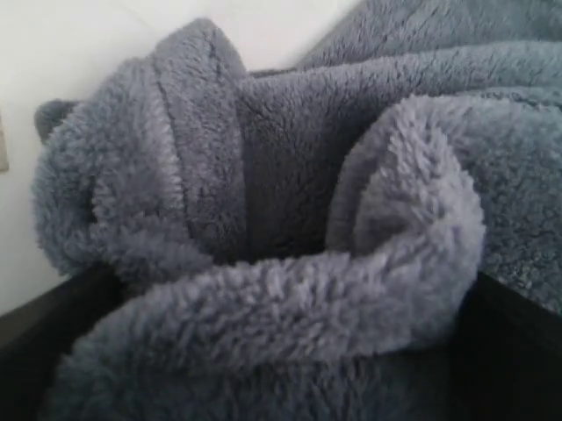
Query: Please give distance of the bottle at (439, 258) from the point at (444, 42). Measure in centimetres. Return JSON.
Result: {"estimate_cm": null}
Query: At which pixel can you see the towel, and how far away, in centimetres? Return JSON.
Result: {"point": [264, 175], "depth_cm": 15.8}
